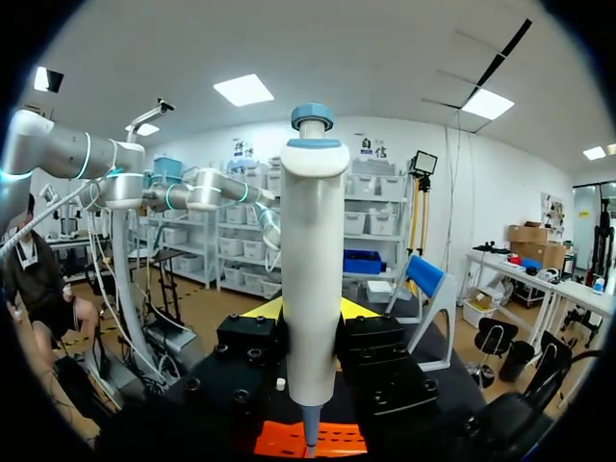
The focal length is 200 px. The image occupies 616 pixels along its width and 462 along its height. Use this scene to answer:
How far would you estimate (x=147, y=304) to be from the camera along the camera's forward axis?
932mm

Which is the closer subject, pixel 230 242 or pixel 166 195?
pixel 166 195

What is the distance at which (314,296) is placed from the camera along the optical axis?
7.4 cm

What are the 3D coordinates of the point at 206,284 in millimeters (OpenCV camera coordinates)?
(-1528, 858, 2563)

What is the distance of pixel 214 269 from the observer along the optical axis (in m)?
2.79

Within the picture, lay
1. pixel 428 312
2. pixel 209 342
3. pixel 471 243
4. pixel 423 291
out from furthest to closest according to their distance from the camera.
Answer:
pixel 471 243
pixel 209 342
pixel 423 291
pixel 428 312

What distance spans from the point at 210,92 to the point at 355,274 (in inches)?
112.85

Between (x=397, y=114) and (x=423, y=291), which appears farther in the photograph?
(x=397, y=114)

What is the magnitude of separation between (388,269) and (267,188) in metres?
1.74

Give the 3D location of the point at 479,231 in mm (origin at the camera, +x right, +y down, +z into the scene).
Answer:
(2544, 99, 2309)

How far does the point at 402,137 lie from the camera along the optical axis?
2509 millimetres

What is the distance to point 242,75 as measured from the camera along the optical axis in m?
1.71

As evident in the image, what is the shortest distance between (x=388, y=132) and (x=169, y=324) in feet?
10.70

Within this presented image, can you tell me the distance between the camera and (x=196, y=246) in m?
3.02

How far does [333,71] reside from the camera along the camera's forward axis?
1.68 meters

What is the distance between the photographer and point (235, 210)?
98.66 inches

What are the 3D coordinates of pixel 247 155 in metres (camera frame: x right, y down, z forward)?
(-1.015, -1.095, 2.962)

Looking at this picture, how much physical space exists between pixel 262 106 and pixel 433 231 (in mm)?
2980

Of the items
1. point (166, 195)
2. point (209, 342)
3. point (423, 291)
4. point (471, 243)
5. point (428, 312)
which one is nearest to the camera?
point (428, 312)

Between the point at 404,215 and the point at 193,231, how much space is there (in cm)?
333.2

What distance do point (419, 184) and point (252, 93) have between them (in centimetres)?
225.5

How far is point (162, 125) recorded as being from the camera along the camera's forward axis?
2.60m

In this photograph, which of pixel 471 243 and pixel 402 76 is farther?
pixel 471 243
